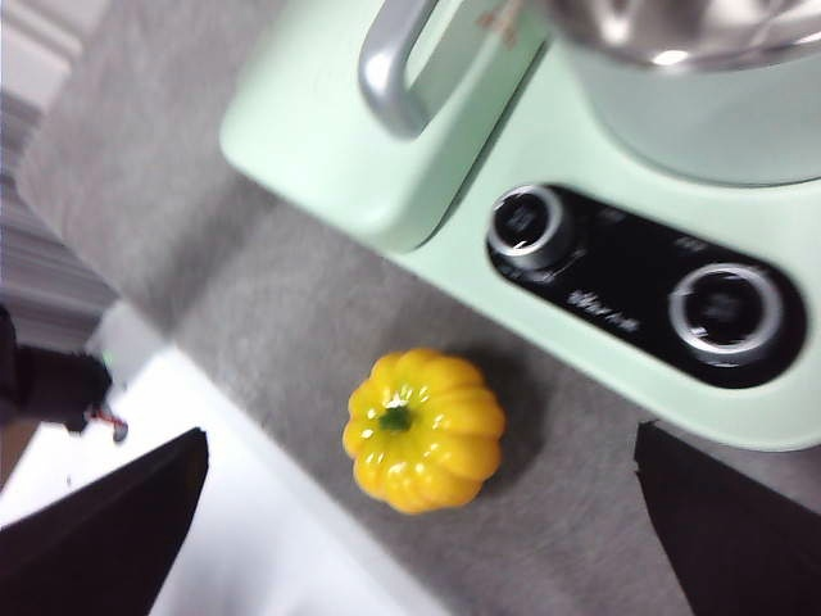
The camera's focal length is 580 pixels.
Query: If a cloth is pulled across the picture starting from the left edge, which gets covered first: the white floor strip or the pumpkin?
Result: The white floor strip.
Query: If someone said the camera shows the white floor strip on the gripper's right, would you disagree or agree?
Result: Disagree.
